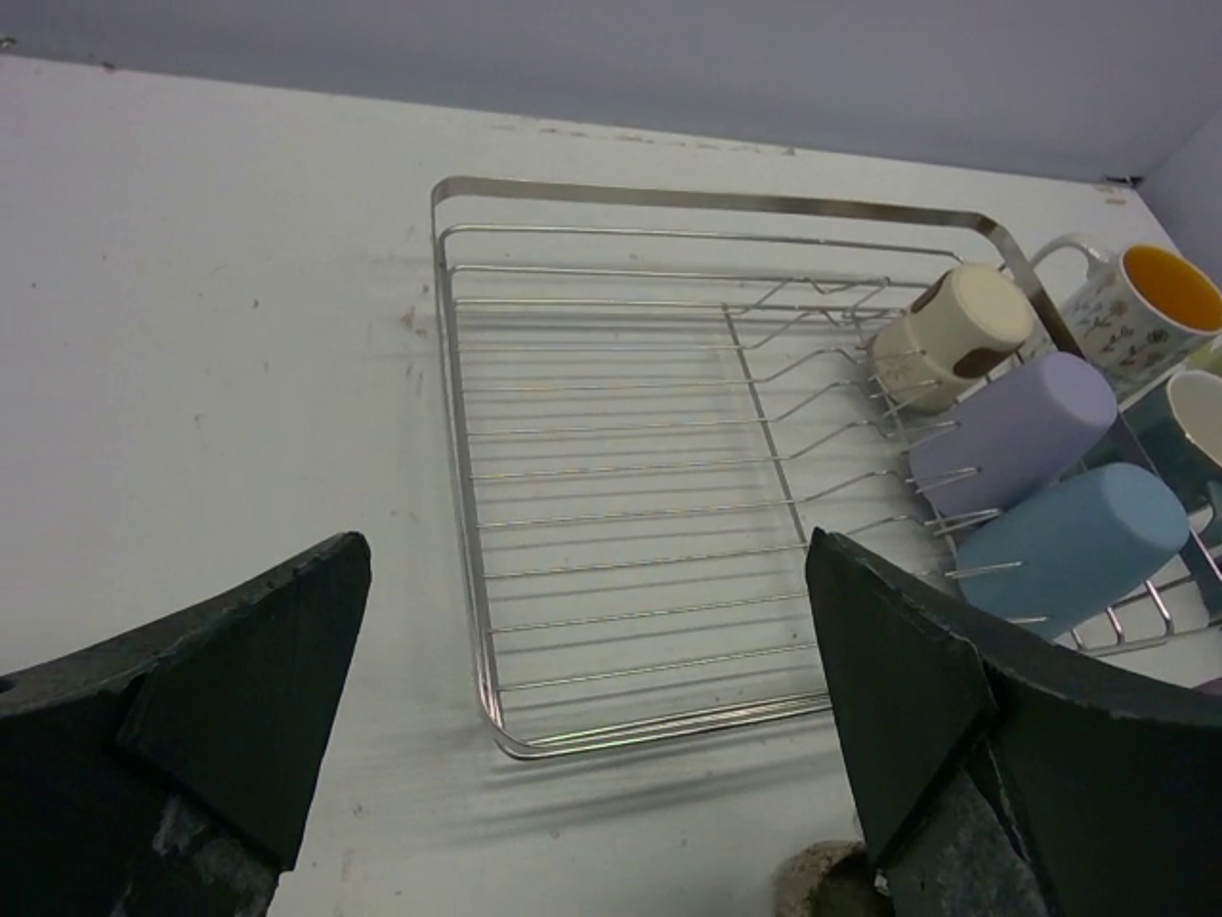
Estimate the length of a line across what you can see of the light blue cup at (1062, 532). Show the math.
Actual size ≈ 6.9 cm
Opposite edges: (1038, 493), (1106, 605)
Size in the image = sqrt((1106 - 1038)^2 + (605 - 493)^2) = 131 px
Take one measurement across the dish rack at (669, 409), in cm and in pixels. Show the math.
Actual size ≈ 31.8 cm
Opposite edges: (743, 195), (794, 714)
Size in the image = sqrt((794 - 743)^2 + (714 - 195)^2) = 521 px
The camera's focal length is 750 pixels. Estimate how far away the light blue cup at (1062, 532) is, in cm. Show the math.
Depth = focal length * actual size / size in the image = 750 * 6.9 / 131 = 39.5 cm
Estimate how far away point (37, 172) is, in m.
0.482
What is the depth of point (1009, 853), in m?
0.076
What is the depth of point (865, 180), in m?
0.717
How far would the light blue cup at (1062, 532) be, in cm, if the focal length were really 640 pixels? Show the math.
Depth = focal length * actual size / size in the image = 640 * 6.9 / 131 = 33.7 cm
